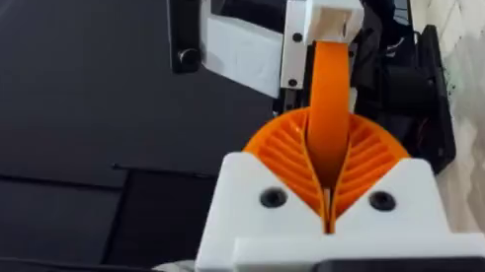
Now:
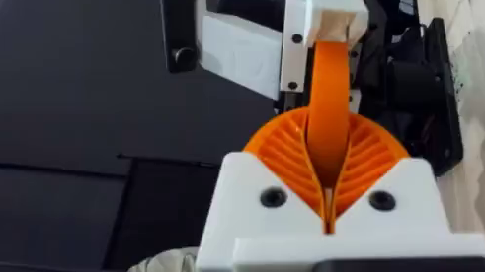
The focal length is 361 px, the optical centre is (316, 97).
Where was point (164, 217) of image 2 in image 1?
[159, 229]
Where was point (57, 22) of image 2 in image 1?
[56, 34]
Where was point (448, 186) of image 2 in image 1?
[444, 184]
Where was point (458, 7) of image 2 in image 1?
[450, 14]
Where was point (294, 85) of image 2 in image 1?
[294, 82]
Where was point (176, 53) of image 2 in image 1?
[180, 54]
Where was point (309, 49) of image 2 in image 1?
[309, 47]
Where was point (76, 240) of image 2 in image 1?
[69, 254]
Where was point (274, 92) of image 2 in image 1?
[274, 90]
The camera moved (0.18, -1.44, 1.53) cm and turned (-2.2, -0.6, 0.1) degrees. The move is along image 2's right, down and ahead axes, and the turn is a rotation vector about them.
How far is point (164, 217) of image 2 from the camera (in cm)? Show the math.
In image 1: (159, 229)
Lens distortion: small
Corrected for the turn = (159, 229) rotated by (2.2, 0.6, -0.1) degrees = (166, 213)
Shift in y = 213 - 217 = -4 px, too small to triangulate
Depth ≈ 183.5 cm
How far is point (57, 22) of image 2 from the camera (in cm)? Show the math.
In image 1: (56, 34)
Lens distortion: small
Corrected for the turn = (56, 34) rotated by (2.2, 0.6, -0.1) degrees = (60, 21)
Shift in x = 60 - 57 = 3 px, too small to triangulate
Depth ≈ 271.7 cm
